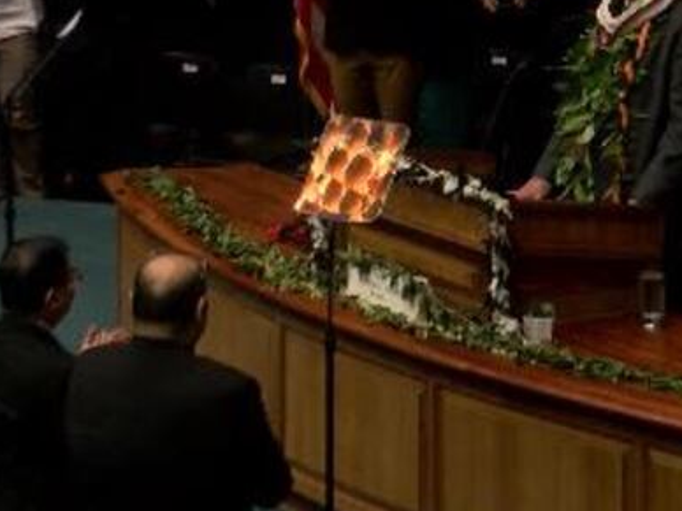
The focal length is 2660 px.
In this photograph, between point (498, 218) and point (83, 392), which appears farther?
point (498, 218)

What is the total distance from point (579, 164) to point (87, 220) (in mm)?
4144

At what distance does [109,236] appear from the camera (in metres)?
11.3

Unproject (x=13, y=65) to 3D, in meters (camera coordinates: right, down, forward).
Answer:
(-1.41, -0.81, 11.41)

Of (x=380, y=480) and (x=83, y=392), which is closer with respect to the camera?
(x=83, y=392)

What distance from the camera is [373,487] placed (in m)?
7.51

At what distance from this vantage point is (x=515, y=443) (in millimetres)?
6997

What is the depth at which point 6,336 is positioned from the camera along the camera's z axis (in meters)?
6.28

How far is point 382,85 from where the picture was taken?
10.4 meters

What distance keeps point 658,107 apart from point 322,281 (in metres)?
1.10

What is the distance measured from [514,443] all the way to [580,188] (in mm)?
1077

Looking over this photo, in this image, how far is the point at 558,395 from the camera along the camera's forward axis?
22.3 feet

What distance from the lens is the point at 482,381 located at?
7.03 meters

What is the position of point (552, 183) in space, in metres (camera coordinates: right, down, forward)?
(0.63, -0.22, 7.95)

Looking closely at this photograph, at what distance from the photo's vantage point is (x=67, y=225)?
11.4 metres

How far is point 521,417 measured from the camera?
6960mm

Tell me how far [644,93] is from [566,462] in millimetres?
1302

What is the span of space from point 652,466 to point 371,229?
1564 millimetres

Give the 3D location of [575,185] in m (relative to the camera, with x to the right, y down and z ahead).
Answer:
(0.69, -0.21, 7.81)

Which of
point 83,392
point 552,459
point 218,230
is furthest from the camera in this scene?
point 218,230

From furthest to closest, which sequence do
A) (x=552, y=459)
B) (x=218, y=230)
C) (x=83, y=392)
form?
(x=218, y=230) → (x=552, y=459) → (x=83, y=392)

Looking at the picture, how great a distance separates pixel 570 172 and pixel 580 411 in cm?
124

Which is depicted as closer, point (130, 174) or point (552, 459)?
point (552, 459)
